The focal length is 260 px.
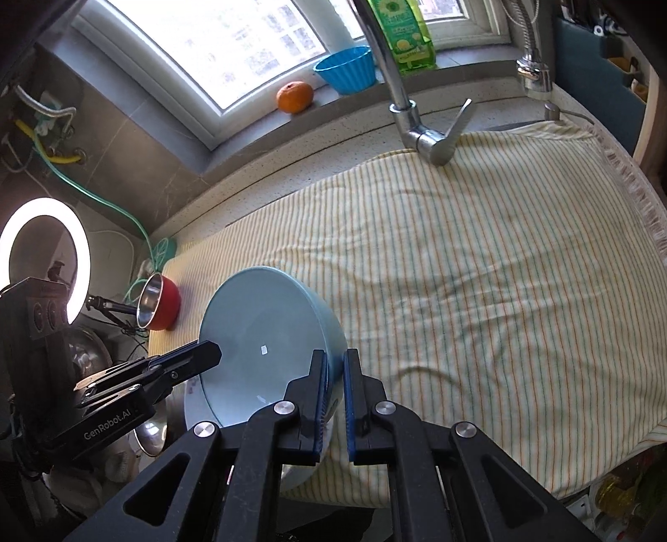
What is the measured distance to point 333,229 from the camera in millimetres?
334

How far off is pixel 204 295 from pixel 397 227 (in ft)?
1.067

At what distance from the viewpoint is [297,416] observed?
7.3 cm

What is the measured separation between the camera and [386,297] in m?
0.264

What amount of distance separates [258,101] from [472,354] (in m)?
0.623

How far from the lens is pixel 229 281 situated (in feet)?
0.523

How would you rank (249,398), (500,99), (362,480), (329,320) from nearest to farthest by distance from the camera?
(329,320), (249,398), (362,480), (500,99)

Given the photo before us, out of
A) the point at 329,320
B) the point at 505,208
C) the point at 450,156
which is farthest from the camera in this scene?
the point at 450,156

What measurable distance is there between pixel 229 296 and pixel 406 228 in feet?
0.681

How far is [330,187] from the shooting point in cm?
37.8

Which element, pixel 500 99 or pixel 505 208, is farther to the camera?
pixel 500 99

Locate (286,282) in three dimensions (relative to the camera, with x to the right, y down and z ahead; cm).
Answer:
(-2.7, 0.6, 14.7)

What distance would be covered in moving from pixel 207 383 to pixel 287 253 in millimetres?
219

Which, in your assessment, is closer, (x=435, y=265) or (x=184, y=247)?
(x=435, y=265)

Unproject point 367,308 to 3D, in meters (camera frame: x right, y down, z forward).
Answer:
(0.036, 0.039, 0.268)

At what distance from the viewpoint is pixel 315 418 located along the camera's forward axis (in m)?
0.072

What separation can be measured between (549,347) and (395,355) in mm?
154

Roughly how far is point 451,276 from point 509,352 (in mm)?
95

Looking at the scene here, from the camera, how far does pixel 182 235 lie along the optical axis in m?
0.628

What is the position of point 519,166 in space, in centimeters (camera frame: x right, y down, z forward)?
(23.6, -13.9, 25.0)

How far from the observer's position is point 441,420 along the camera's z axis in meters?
0.189

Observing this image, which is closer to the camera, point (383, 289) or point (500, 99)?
point (383, 289)

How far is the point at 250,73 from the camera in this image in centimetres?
44.8
